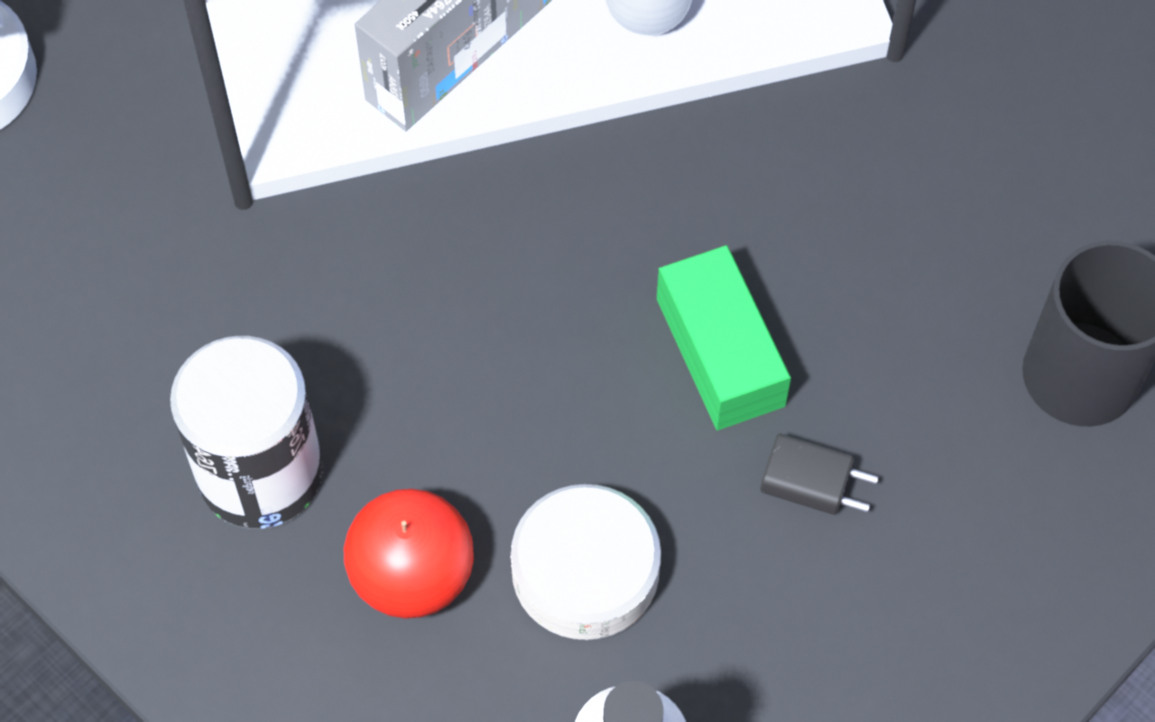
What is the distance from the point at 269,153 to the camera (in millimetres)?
1429

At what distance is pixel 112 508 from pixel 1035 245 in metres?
0.59

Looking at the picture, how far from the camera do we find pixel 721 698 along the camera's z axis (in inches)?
50.62

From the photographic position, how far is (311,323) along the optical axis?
1394 mm

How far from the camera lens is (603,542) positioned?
129.1 cm

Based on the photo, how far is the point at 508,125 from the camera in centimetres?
143.9

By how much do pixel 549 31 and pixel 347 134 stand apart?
5.92 inches

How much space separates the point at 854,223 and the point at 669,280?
0.464 ft

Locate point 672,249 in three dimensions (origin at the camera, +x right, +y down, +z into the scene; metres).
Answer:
(0.059, -0.070, 1.419)

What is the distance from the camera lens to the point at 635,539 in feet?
4.24

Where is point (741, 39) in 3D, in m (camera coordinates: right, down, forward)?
(0.106, -0.208, 1.470)

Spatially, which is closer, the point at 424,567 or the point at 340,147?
the point at 424,567

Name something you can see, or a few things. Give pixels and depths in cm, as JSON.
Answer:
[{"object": "plug", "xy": [810, 475], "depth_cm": 132.6}]

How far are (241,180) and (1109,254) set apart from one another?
52.5 cm

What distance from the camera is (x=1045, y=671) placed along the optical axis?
129.4cm

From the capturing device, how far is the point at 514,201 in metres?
1.43

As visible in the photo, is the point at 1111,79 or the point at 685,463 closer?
the point at 685,463
